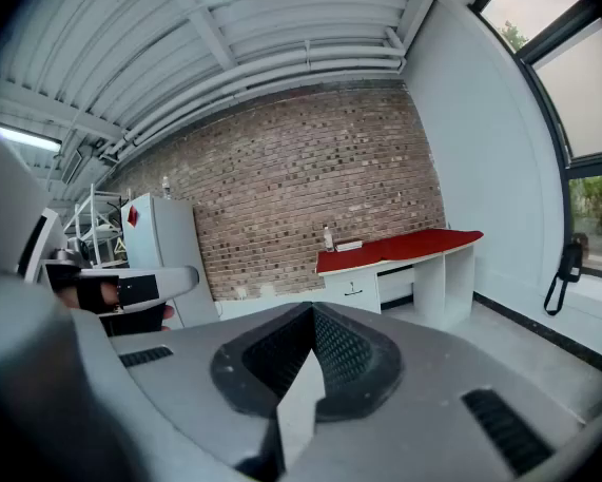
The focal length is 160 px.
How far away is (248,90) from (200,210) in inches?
55.36

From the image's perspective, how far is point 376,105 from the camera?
1248 mm

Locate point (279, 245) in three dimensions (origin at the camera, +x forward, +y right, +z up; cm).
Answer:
(155.6, -20.6, -4.2)

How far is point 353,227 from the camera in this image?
1.459 m

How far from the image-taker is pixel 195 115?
4.470 feet

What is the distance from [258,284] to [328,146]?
156.7 cm

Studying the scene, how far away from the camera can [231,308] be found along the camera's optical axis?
1702 millimetres

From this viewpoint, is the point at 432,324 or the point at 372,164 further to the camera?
the point at 372,164

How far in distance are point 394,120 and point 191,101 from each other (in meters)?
2.240

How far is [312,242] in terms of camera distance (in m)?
1.519

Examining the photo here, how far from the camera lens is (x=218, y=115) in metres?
1.434

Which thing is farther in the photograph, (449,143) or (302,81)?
(302,81)

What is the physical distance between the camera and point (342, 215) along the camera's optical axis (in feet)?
4.775

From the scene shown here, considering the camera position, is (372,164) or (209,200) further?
(209,200)

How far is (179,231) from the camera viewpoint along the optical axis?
1.332 meters

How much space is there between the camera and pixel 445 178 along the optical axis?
1.190 meters

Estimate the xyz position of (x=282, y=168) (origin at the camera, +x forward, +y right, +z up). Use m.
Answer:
(1.451, -0.192, 0.705)

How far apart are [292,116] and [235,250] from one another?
1.517 meters

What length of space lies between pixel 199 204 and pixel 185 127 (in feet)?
3.543

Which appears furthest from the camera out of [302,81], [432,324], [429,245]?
[302,81]

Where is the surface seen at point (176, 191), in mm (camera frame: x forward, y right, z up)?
(1603, -1503, 558)

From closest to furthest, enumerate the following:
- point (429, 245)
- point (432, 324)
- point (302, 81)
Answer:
point (429, 245)
point (432, 324)
point (302, 81)

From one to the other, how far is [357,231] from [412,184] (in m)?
0.770
